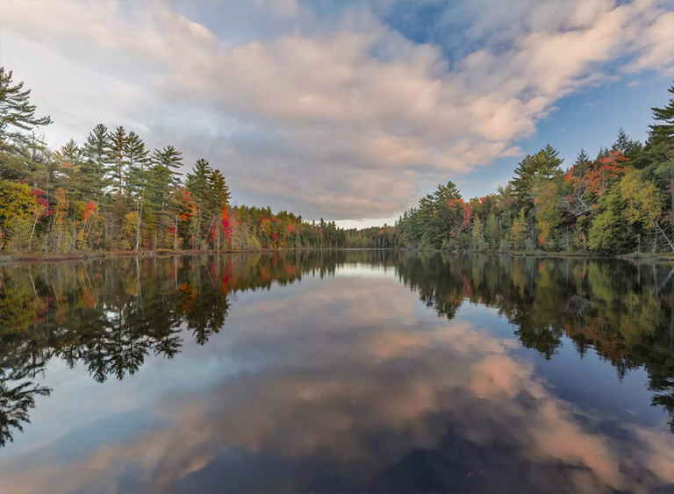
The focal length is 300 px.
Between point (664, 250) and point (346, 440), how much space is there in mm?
55176

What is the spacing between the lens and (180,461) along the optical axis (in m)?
3.98

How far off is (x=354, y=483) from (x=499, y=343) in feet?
22.3

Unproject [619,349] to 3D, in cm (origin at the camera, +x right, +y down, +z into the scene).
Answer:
(753, 274, 789)

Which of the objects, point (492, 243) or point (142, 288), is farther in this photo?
point (492, 243)

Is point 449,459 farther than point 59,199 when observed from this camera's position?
No

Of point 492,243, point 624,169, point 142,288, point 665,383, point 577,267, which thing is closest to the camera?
point 665,383

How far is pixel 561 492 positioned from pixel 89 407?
728 cm

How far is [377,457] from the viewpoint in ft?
13.1

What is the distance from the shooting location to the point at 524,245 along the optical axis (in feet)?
216

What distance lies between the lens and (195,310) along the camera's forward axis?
12.4 metres

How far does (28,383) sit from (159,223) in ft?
179

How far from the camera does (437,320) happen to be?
1126 cm

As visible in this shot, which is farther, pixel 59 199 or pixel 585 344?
pixel 59 199

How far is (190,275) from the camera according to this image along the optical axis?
23750 millimetres

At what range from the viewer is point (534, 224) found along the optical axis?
63.2 metres

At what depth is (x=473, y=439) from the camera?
14.4 feet

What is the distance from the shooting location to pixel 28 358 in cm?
724

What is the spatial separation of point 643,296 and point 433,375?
604 inches

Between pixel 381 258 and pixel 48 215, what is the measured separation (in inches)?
2075

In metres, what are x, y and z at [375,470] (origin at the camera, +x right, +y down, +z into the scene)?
(0.48, 2.84, 3.75)

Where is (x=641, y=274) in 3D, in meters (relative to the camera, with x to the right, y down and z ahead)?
(24.43, 2.18, 23.69)

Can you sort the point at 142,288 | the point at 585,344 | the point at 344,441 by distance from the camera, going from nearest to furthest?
the point at 344,441 < the point at 585,344 < the point at 142,288
